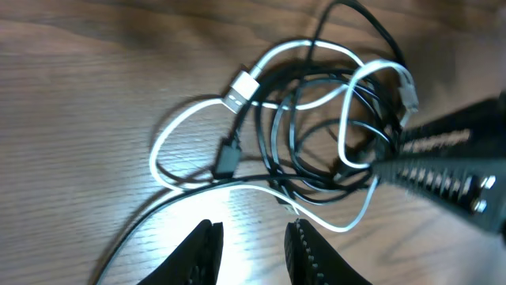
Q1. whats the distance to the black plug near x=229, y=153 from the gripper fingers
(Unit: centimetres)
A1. It's 9.4 centimetres.

